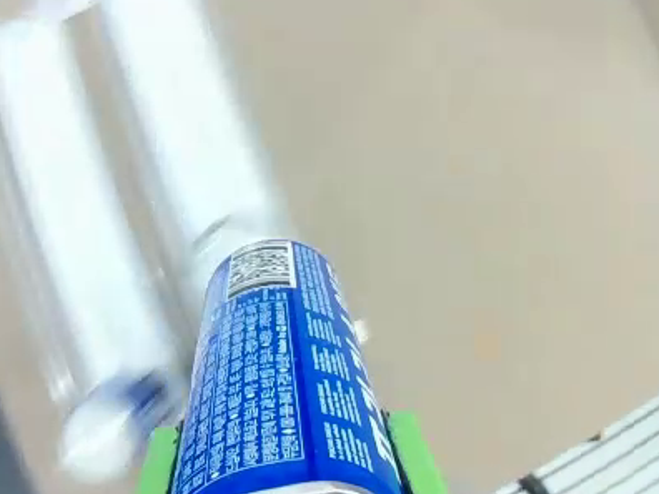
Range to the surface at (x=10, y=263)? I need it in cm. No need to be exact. About 46 cm.
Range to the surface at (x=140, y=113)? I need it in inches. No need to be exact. About 19 in.
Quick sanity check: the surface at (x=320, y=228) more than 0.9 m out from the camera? No.
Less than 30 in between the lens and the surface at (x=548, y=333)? Yes.
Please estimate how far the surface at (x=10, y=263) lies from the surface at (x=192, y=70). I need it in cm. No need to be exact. About 23 cm.
